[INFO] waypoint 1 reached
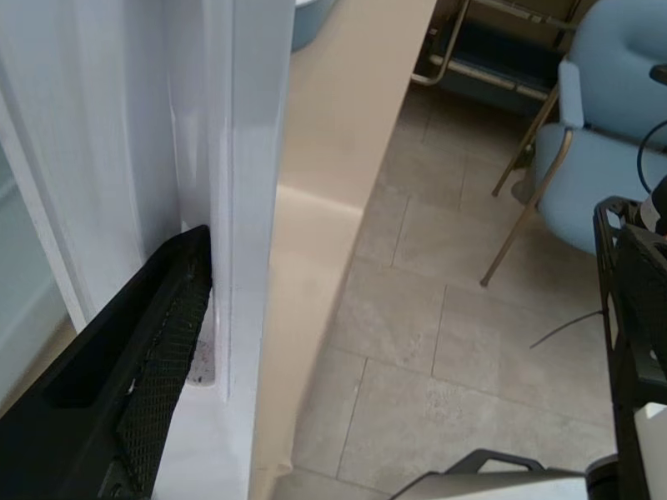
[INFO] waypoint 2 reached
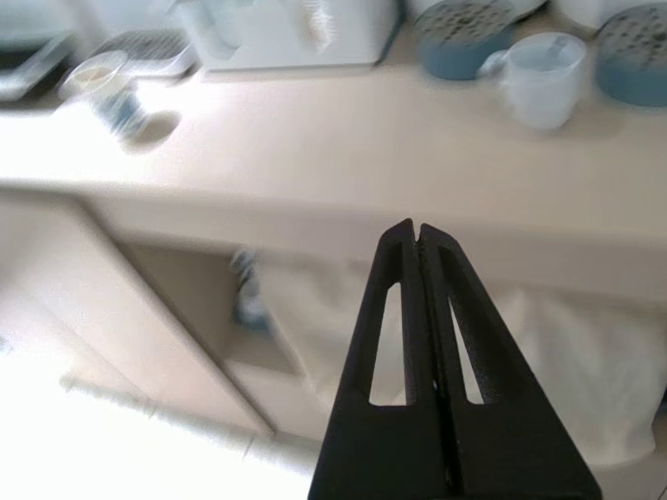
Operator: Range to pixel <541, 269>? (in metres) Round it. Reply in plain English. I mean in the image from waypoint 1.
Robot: Relative to the camera, pixel <541, 269> sits at a depth of 1.8m.
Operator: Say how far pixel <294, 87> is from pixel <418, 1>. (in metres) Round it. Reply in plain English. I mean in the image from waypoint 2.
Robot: The actual distance between pixel <294, 87> and pixel <418, 1> is close to 0.2m.
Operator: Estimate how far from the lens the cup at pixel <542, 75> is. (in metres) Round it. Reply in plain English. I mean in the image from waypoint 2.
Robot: The cup at pixel <542, 75> lies at roughly 0.5m from the camera.
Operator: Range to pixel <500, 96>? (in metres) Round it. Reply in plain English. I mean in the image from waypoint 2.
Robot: Pixel <500, 96> has a depth from the camera of 0.6m.
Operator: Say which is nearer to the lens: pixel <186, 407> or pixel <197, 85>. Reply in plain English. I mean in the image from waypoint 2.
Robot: Of the two, pixel <186, 407> and pixel <197, 85>, the one nearest the camera is pixel <197, 85>.
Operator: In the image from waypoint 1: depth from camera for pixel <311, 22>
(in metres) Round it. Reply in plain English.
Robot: Pixel <311, 22> appears at a camera distance of 0.7m.
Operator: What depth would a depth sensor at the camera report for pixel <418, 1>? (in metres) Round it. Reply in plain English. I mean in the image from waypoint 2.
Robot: The distance between the lens and pixel <418, 1> is 0.7m.
